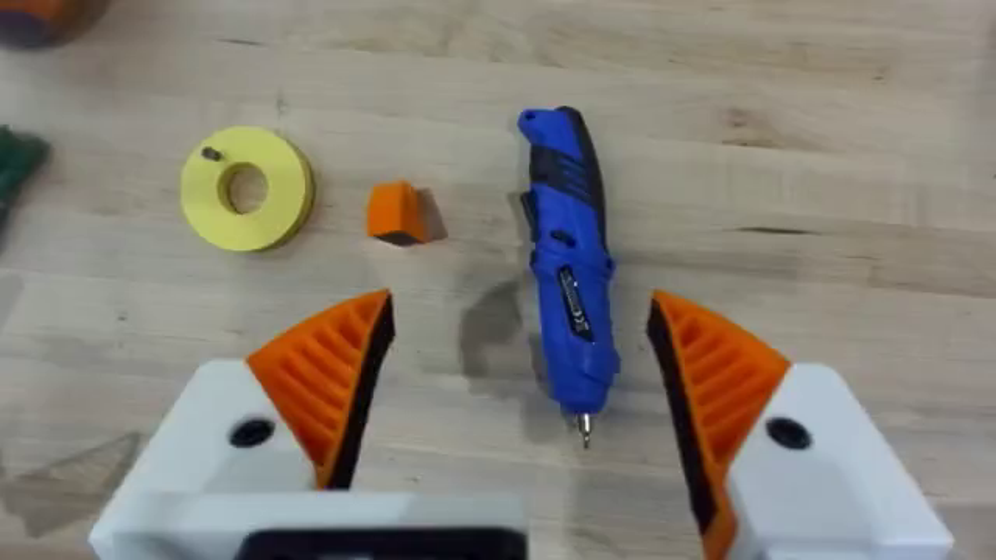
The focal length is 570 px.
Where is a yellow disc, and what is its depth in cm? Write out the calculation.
Location: (243, 147)
Opposite edges: (181, 189), (313, 189)
Size in pixels = 313 - 181 = 132 px
Actual size ≈ 9.4 cm
Distance = focal length · actual size / size in pixels = 570 · 9.4 / 132 = 40.6 cm
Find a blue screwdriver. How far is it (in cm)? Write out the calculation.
Location: (571, 265)
Opposite edges: (550, 109), (594, 416)
Size in pixels = √((594 - 550)² + (416 - 109)²) = 310 px
Actual size ≈ 20.5 cm
Distance = focal length · actual size / size in pixels = 570 · 20.5 / 310 = 37.7 cm
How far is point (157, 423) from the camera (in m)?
0.42
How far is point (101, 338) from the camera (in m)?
0.42
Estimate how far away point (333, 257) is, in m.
0.42
